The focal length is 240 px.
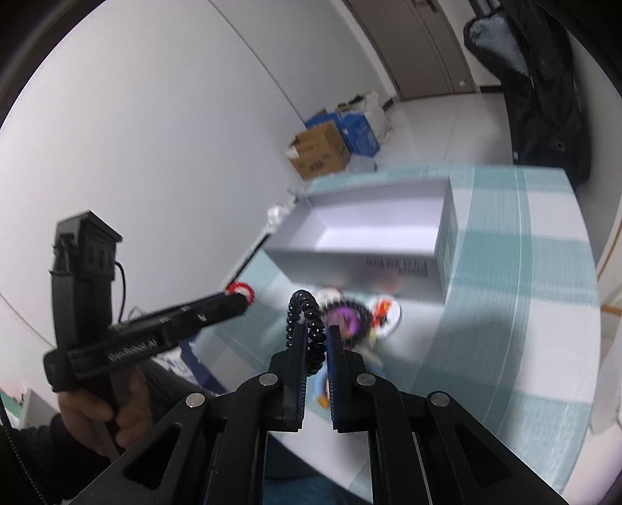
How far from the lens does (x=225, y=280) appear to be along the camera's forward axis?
1.097 m

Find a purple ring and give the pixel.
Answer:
(346,321)

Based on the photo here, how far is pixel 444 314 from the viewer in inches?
6.69

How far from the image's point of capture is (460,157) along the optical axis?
941mm

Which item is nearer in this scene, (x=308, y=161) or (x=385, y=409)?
(x=385, y=409)

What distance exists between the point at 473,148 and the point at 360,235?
3.769 ft

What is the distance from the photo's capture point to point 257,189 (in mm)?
1133

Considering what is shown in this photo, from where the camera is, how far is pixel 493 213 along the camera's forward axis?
20.0cm

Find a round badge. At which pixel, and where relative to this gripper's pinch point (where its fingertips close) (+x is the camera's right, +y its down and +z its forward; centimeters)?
[385,315], offset (5.5, 0.2, 6.3)

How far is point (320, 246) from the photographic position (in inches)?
12.26

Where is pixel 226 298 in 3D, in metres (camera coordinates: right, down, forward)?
(-0.067, 0.021, 0.167)

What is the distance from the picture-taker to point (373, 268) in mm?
182

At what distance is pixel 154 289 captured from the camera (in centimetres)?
84.9

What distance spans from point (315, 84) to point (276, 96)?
1.265 ft

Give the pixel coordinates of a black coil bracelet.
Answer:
(317, 327)

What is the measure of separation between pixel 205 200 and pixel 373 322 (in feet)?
3.308

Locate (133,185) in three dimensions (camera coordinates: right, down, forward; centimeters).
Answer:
(-73.9, -33.9, 71.1)

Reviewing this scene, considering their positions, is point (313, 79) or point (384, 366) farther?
point (313, 79)

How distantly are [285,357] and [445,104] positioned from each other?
89.24 inches

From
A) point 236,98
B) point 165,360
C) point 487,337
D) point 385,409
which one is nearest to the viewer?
point 385,409
